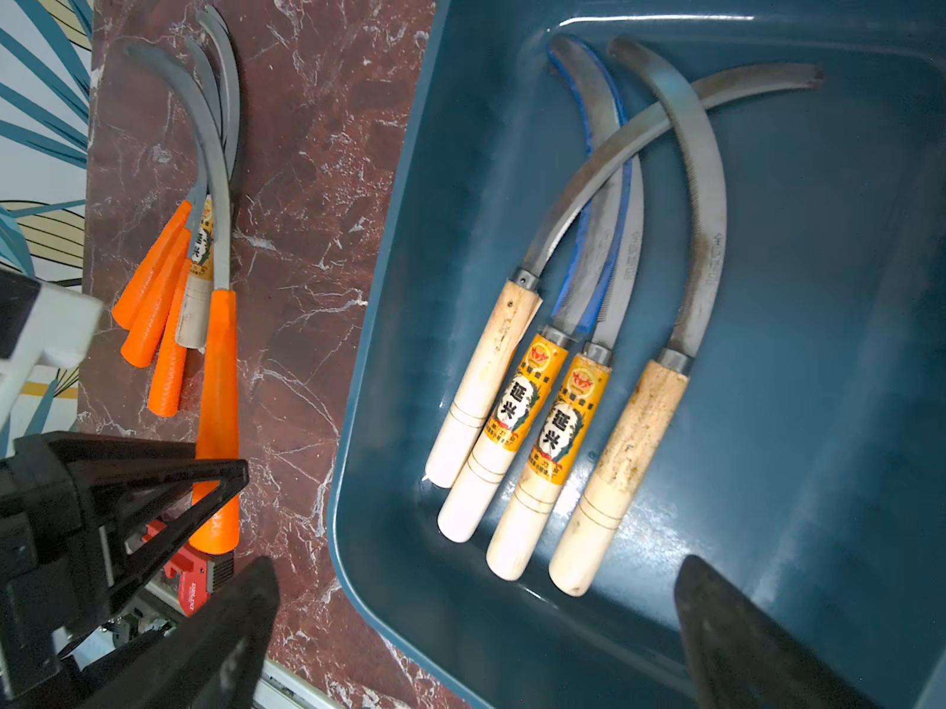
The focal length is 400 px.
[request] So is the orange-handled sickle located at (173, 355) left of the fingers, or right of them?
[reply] Left
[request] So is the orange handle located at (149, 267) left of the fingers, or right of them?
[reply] Left
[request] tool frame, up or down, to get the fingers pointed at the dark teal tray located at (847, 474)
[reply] Down
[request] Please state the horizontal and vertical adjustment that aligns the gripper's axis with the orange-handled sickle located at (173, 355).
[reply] Left: 11.2 in and down: 3.3 in
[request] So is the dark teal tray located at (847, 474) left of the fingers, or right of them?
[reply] Right
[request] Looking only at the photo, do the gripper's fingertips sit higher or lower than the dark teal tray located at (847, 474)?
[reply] Lower
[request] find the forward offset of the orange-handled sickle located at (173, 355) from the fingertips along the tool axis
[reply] 10.6 in
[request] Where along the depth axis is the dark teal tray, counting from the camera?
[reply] 7.2 in
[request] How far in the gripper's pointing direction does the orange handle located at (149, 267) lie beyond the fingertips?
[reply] 12.2 in
